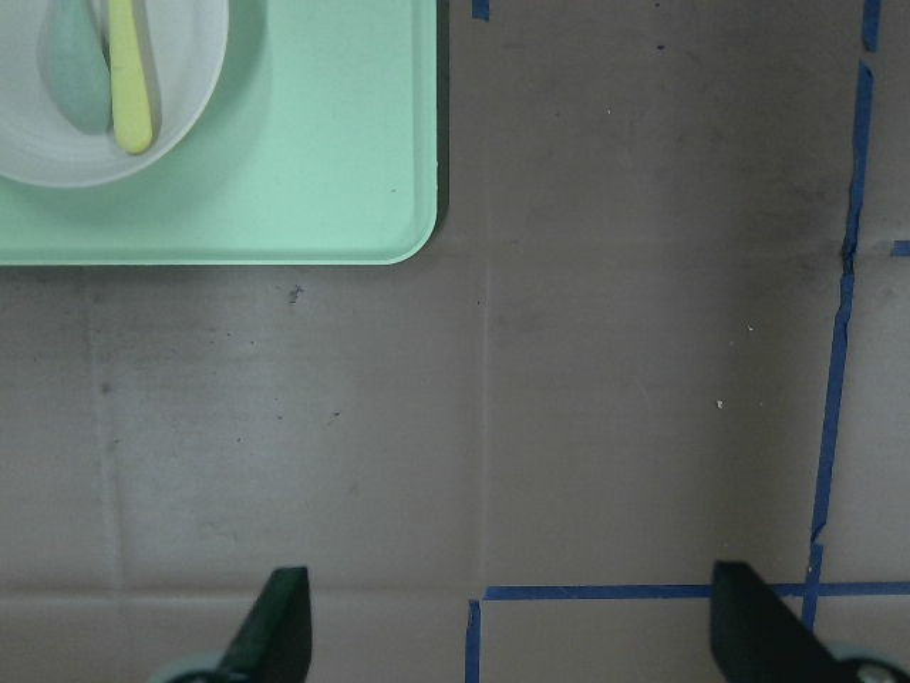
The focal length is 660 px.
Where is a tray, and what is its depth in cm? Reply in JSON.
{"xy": [285, 198], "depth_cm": 40.9}
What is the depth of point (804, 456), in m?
0.445
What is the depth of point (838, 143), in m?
0.410
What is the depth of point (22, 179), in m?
0.383
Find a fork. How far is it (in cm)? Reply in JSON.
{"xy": [128, 80], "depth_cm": 38.3}
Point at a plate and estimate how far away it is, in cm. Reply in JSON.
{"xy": [178, 106], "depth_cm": 39.7}
